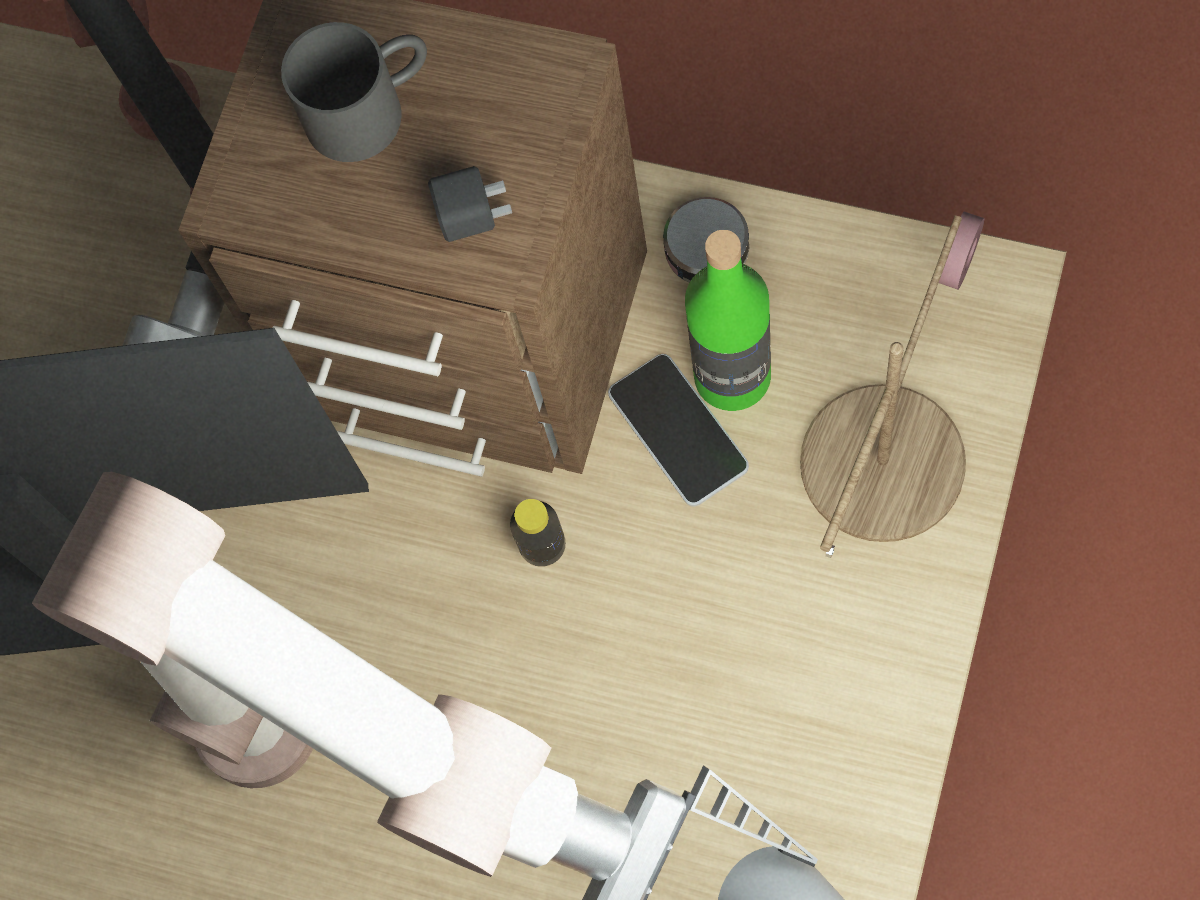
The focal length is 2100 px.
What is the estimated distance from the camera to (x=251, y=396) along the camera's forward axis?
5.516ft

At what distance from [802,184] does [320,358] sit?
1.310m

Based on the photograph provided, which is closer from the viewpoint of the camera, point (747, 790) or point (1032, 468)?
point (747, 790)

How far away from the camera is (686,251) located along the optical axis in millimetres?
2075

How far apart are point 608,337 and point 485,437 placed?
155 mm

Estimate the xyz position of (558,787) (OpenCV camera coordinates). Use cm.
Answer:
(-2.8, 23.0, 143.1)

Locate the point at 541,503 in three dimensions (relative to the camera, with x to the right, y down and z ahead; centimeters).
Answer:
(-5.4, 4.9, 193.9)

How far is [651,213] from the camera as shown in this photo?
6.991 feet

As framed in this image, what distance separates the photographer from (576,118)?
67.50 inches

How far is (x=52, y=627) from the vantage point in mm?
2029

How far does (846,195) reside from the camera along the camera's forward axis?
302.9 centimetres

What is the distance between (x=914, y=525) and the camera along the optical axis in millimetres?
1984

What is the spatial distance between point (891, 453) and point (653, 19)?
1.330 metres

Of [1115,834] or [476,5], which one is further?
[476,5]

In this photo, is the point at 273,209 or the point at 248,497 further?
the point at 248,497

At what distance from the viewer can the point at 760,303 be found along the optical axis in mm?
1871

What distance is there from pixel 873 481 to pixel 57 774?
2.701 feet
